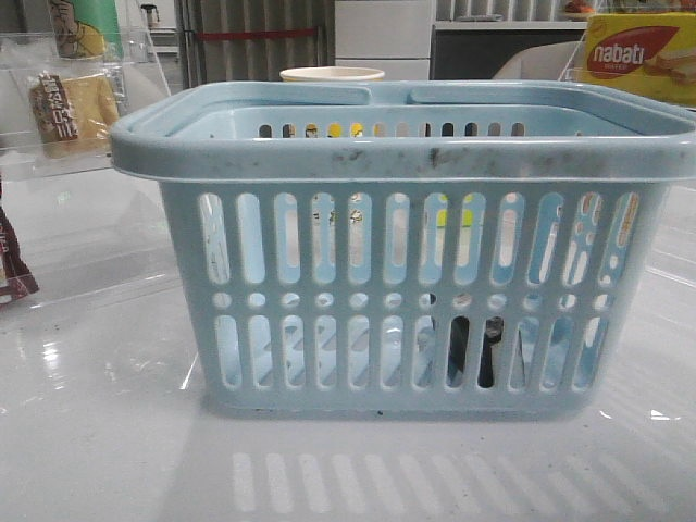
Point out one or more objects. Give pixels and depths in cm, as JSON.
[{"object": "dark tissue pack", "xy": [485, 378], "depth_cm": 32.6}, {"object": "packaged bread in clear wrapper", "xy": [75, 116], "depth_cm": 53.5}, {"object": "yellow popcorn paper cup", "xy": [331, 74], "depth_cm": 68.1}, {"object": "green cartoon drink bottle", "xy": [82, 28], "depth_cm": 56.1}, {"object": "yellow nabati wafer box", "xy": [649, 56], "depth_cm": 59.1}, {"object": "red snack packet", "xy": [17, 281], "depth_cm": 46.6}]
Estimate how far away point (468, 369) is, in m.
0.317
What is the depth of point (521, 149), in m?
0.238
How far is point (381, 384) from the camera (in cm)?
32.4
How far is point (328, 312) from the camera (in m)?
0.300
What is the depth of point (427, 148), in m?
0.238
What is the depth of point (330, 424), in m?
0.339
